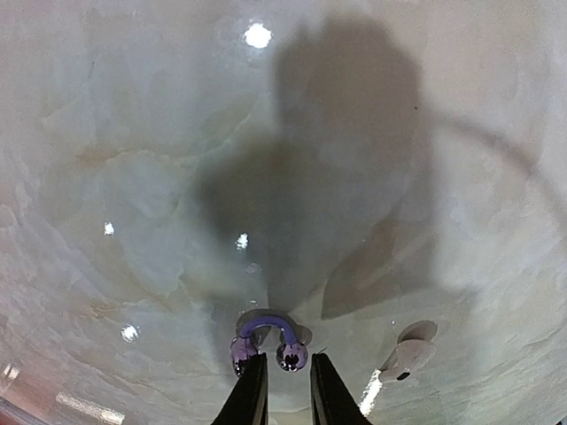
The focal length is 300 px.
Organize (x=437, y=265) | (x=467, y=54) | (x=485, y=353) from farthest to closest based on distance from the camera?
(x=485, y=353) > (x=437, y=265) > (x=467, y=54)

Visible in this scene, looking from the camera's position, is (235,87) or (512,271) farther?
(512,271)

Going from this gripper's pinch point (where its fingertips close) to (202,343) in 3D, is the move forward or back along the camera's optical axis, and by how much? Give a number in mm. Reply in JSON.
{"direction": "forward", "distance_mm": 25}

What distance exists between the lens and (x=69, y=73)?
7.1 centimetres

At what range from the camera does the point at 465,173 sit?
0.262ft

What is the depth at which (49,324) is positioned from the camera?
0.13 m

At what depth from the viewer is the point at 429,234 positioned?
0.295 feet

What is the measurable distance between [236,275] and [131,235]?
0.04 m

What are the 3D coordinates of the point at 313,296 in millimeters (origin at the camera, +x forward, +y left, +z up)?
(103, -10, -30)

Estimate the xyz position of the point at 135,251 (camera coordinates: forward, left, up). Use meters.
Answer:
(0.099, 0.053, -0.014)

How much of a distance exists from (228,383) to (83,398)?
15.0cm

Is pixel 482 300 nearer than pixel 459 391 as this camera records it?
Yes

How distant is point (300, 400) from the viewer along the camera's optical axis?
137 mm

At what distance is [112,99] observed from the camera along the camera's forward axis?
0.07m

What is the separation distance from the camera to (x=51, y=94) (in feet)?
0.24

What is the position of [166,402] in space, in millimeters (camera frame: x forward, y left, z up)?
(149, 72, -117)

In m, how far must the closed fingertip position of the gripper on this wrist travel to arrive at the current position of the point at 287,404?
0.07

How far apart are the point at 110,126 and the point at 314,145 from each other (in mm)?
61

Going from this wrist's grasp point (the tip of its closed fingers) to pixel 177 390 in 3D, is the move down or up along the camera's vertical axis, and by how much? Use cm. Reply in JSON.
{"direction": "down", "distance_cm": 4.6}

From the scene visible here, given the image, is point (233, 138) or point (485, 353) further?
point (485, 353)

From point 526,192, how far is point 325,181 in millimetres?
72

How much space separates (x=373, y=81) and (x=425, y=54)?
17 millimetres

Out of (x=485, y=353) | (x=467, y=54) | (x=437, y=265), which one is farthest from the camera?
(x=485, y=353)

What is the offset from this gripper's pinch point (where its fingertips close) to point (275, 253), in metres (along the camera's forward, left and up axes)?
(0.002, 0.004, 0.039)

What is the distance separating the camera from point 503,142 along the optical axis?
75 mm

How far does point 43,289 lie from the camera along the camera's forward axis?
0.11 meters
